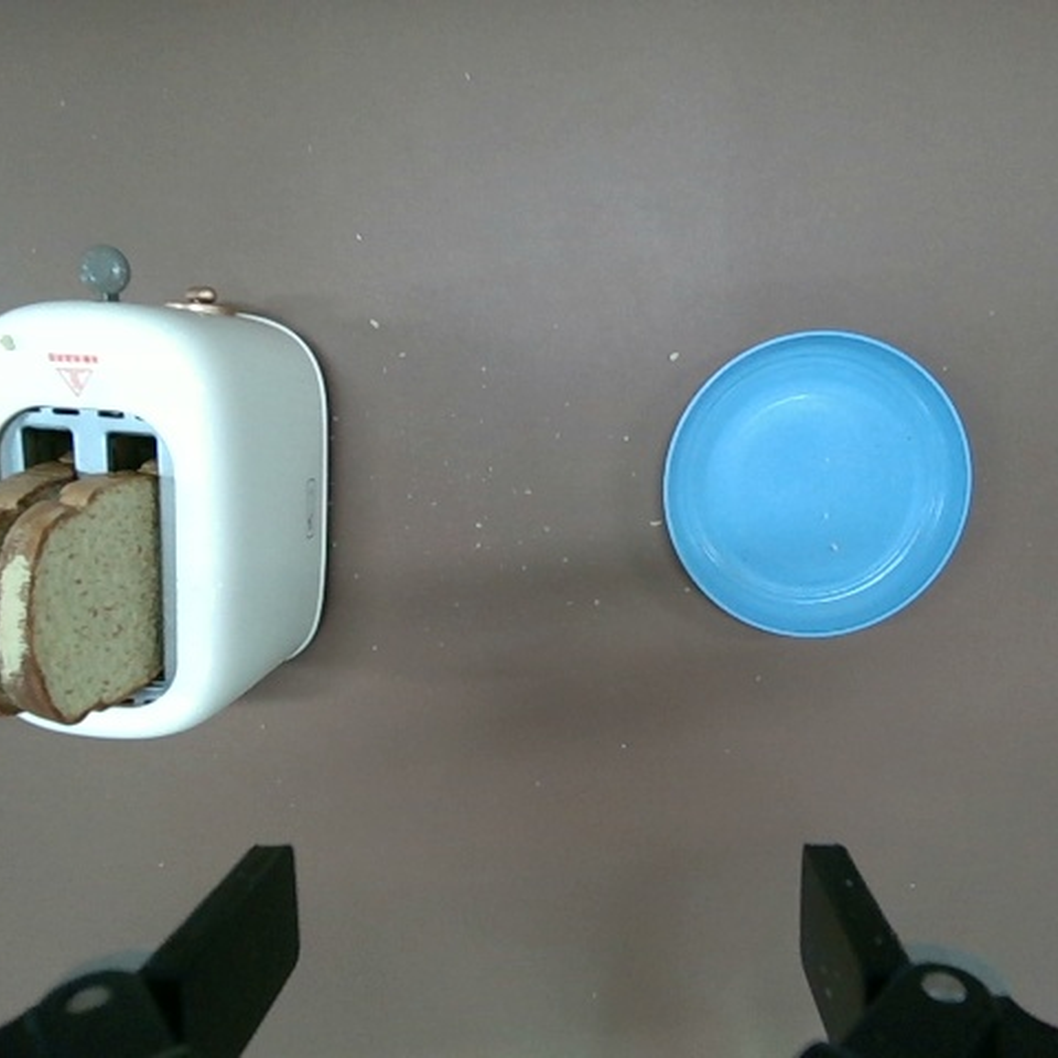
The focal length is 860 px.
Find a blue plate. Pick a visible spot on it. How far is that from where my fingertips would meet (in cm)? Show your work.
Where the fingertips would meet: at (553, 861), depth ≈ 16.4 cm
Blue plate: at (818, 486), depth ≈ 56.7 cm
Ahead = object depth - fingertip depth = 56.7 - 16.4 = 40.3 cm
Right of the fingertips ≈ 15.1 cm
Down from the fingertips ≈ -9.7 cm
Total distance = sqrt(ahead^2 + right^2 + down^2) = sqrt(40.3^2 + 15.1^2 + (-9.7)^2) = 44.1 cm
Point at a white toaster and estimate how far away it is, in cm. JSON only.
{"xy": [234, 494], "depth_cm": 43.4}
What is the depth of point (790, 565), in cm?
57.5
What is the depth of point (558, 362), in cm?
56.1
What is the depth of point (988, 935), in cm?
63.3
